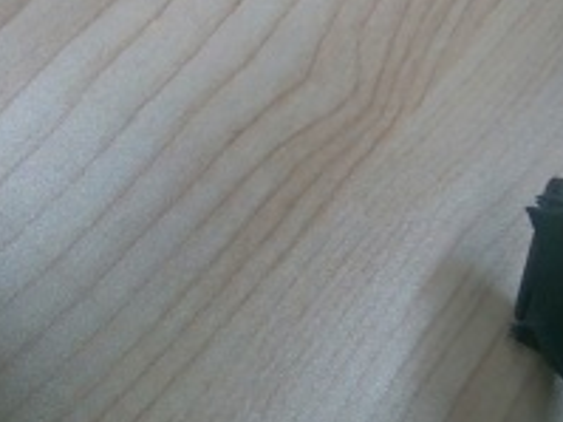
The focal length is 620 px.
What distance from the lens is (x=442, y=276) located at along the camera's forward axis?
10.4 centimetres

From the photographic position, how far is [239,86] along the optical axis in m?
0.112

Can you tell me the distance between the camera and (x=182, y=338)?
93mm

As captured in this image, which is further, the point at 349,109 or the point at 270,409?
the point at 349,109

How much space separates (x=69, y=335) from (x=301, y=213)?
0.139 feet

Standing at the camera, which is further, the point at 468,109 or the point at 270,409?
the point at 468,109

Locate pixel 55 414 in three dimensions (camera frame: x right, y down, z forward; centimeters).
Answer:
(-3.3, 3.0, 8.6)

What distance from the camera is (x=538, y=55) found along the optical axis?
0.124 m

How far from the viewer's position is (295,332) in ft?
0.317

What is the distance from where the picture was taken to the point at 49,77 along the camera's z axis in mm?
107

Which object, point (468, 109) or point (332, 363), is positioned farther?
point (468, 109)

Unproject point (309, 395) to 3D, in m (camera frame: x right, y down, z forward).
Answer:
(0.004, 0.027, 0.093)

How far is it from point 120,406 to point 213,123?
0.050 meters

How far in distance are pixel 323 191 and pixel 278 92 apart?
0.021m

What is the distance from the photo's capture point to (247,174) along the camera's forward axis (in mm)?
106

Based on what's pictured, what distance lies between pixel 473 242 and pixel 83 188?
65 mm

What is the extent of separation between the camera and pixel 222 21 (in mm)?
117

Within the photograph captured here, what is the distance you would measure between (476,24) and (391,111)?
27mm

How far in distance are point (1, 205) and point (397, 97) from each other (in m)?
0.072

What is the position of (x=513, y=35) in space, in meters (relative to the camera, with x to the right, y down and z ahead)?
(0.043, -0.033, 0.125)

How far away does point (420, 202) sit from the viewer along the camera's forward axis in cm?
10.8
